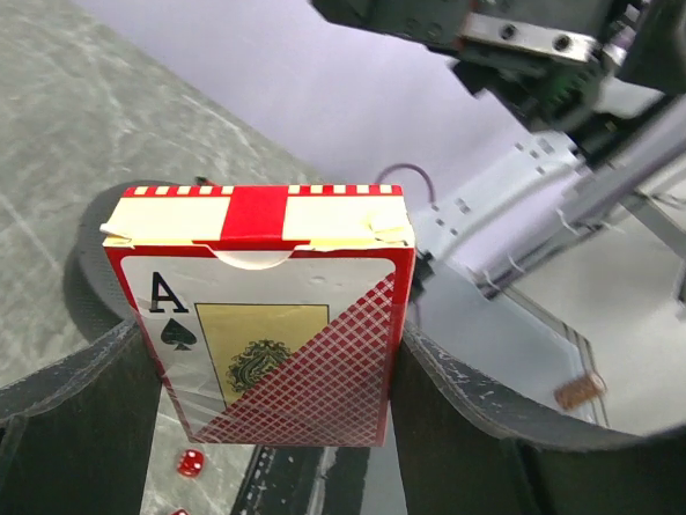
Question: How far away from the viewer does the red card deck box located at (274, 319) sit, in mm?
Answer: 113

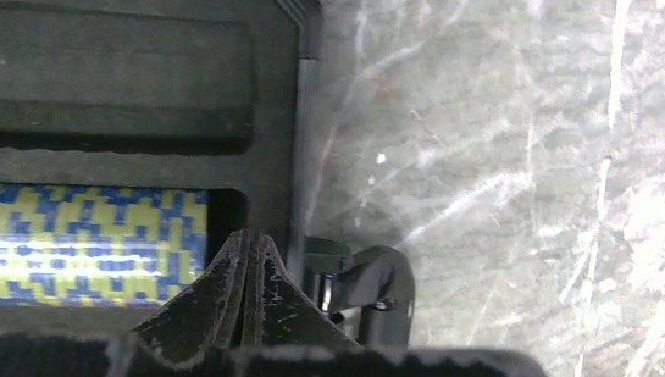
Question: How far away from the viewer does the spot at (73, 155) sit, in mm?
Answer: 152

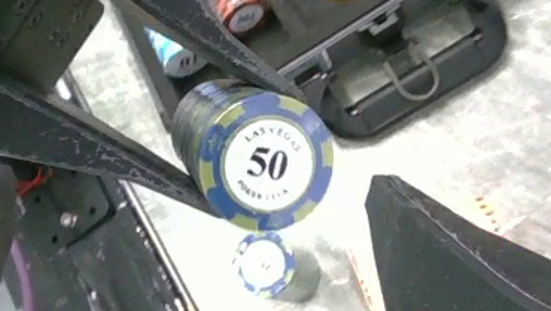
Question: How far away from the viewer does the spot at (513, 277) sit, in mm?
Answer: 89

